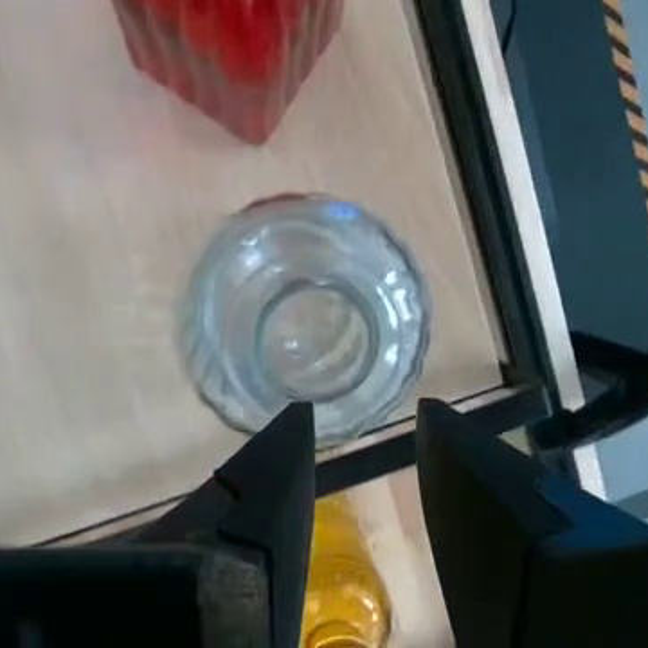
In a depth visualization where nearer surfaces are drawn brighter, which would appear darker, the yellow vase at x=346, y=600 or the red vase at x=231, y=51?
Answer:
the yellow vase
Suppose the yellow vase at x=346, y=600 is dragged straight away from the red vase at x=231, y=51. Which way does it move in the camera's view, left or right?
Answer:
right
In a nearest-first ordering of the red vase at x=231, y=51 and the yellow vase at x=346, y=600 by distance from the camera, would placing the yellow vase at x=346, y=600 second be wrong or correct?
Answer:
correct
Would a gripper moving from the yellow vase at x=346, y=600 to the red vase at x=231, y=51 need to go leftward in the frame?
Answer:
yes
